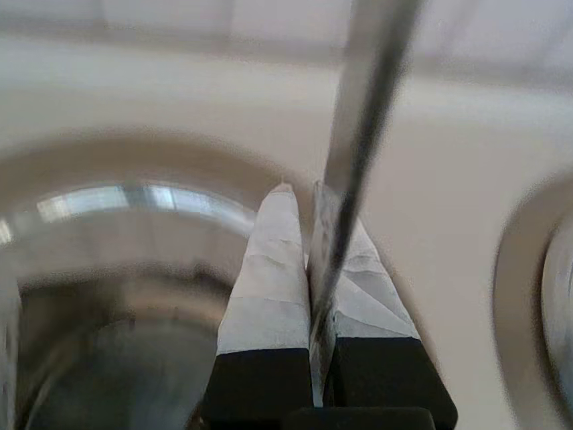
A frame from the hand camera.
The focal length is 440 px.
The straight-line distance between the surface at 20,245 and the surface at 553,80 is 38.4 centimetres.
Looking through the camera, the surface at 531,220 is about 30.4 centimetres away.
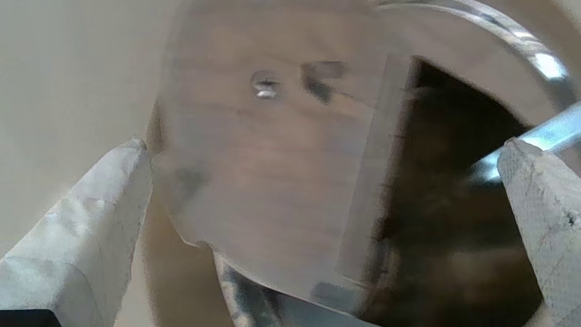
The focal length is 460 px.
The straight-line distance between the surface at 535,3 and the surface at 170,3 is 22.3 centimetres.
Looking through the camera, the surface at 28,301 is about 7.4 centimetres away.
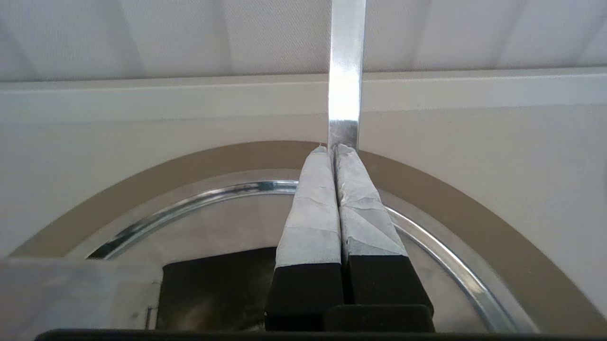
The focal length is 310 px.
The straight-line distance between the surface at 21,162 and the surface at 30,81 is 8.6 centimetres.
Looking through the camera, the surface at 465,291 is about 17.0 centimetres away.
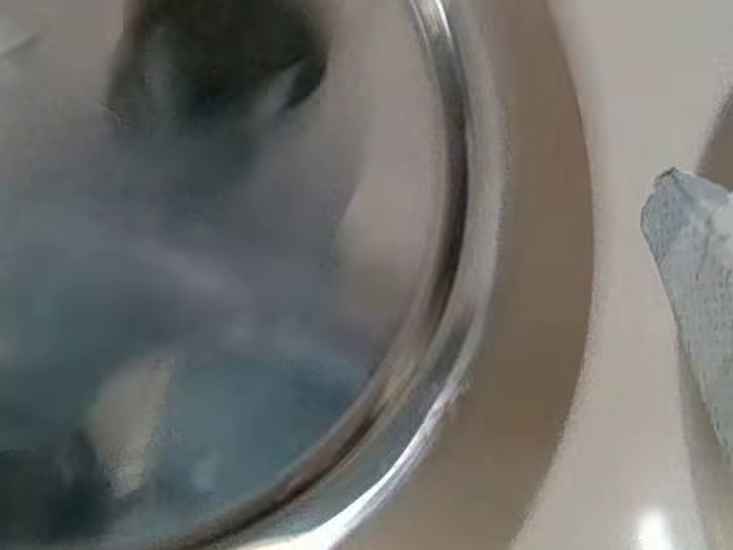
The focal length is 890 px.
The straight-line distance between the surface at 170,372 and the surface at 486,64 is 13.8 centimetres.
Looking through the camera, the surface at 469,147 is about 26.4 centimetres away.
